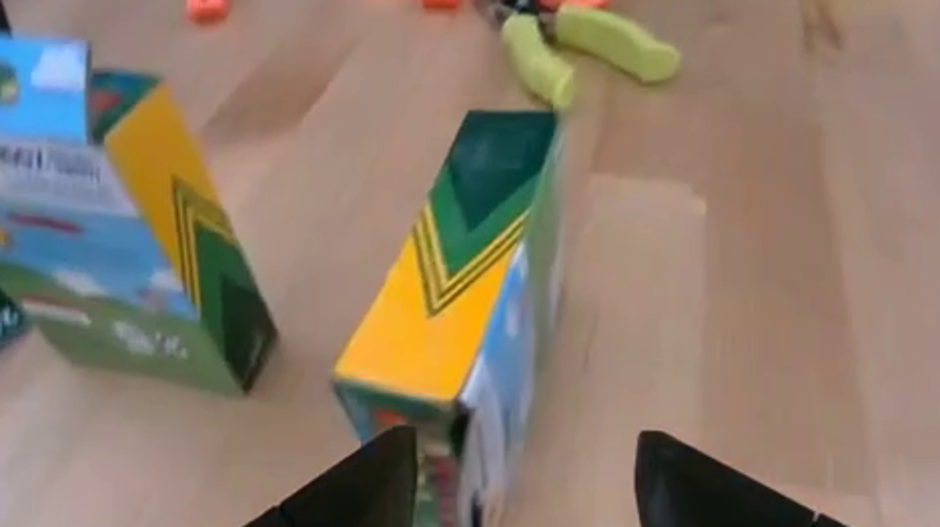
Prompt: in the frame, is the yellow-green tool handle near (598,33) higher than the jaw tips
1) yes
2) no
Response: 1) yes

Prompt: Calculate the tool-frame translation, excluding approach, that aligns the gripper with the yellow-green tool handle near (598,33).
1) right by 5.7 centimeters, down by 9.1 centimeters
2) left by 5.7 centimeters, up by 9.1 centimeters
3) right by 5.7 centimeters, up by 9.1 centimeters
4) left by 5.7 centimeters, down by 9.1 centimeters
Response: 3) right by 5.7 centimeters, up by 9.1 centimeters

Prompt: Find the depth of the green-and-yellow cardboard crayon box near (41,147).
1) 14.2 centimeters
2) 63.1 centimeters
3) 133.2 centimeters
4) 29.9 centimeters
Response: 1) 14.2 centimeters

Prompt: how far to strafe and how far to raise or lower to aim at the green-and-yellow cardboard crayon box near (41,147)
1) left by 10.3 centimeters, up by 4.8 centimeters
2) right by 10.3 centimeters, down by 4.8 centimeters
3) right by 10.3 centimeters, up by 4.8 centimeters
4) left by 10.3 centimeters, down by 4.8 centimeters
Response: 1) left by 10.3 centimeters, up by 4.8 centimeters

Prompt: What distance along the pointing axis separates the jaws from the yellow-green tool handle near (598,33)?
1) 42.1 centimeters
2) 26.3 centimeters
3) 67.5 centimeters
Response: 2) 26.3 centimeters

